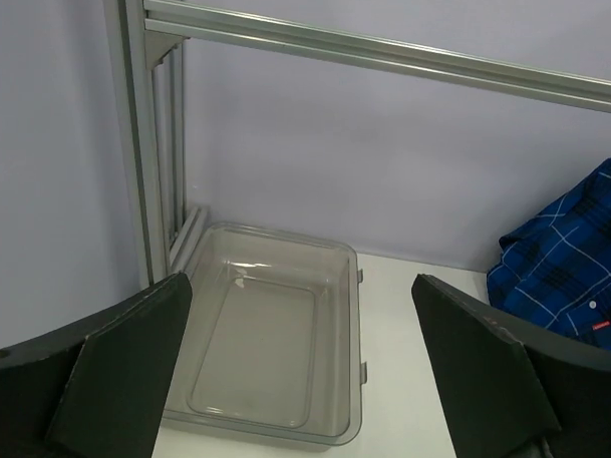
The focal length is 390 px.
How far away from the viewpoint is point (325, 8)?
0.665 metres

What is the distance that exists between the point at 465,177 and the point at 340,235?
0.308m

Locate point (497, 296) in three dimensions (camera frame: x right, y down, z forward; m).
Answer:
(0.415, 0.146, 0.837)

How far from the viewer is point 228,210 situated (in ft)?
3.055

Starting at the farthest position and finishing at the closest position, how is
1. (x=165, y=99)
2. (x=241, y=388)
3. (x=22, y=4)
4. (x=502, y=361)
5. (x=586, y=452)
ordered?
(x=165, y=99) → (x=241, y=388) → (x=22, y=4) → (x=502, y=361) → (x=586, y=452)

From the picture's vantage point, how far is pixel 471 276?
945 mm

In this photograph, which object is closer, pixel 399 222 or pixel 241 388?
pixel 241 388

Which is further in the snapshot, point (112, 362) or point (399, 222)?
point (399, 222)

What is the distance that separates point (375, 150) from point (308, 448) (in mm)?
564

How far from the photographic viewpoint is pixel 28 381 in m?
0.065

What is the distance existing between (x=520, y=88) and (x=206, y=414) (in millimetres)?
574

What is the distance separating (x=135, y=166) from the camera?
0.500 m

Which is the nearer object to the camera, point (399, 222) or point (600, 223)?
point (600, 223)

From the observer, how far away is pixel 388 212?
2.965 feet

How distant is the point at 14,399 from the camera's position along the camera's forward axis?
0.204 feet

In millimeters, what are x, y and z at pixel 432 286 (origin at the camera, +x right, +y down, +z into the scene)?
(43, 19, 131)

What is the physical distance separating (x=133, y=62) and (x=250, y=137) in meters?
0.396

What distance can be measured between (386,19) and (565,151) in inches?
17.97

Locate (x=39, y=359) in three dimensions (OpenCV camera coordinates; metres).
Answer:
(-0.048, 0.024, 0.070)

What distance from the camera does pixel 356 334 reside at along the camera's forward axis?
24.66 inches

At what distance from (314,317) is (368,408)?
7.85 inches

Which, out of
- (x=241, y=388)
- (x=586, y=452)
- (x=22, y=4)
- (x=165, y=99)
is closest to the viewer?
(x=586, y=452)

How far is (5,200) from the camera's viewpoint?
1.202ft
